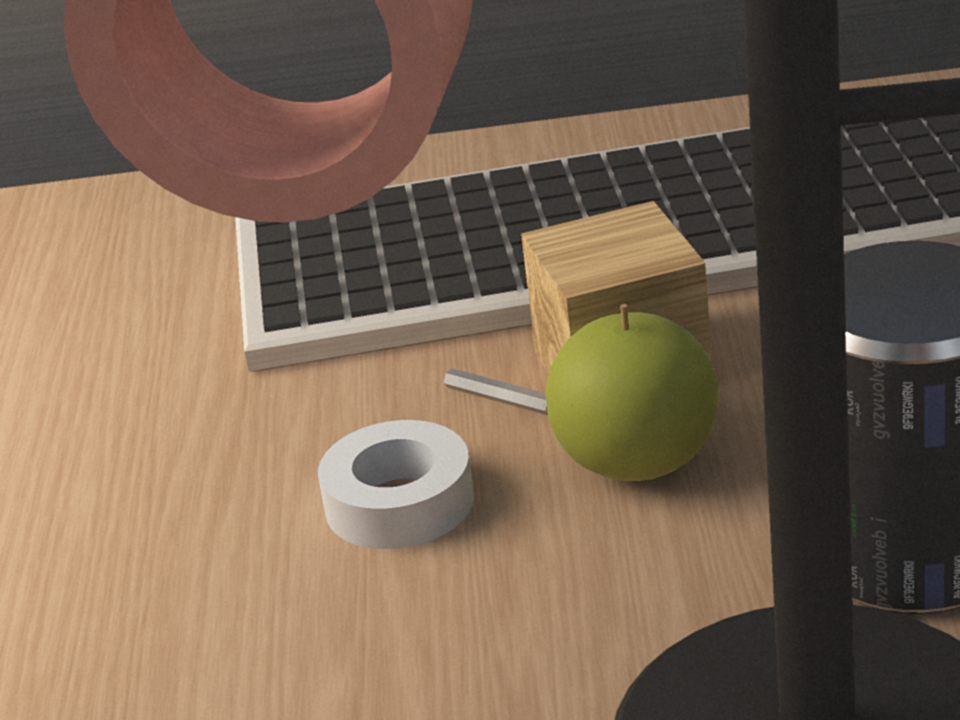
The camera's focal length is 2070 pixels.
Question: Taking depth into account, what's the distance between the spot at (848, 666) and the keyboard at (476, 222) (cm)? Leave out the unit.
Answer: 37.8

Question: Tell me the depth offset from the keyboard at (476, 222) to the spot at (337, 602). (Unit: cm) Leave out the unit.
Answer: -19.7

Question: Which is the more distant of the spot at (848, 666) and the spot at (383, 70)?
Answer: spot at (383, 70)

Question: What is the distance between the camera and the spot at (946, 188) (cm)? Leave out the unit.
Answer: 92.8

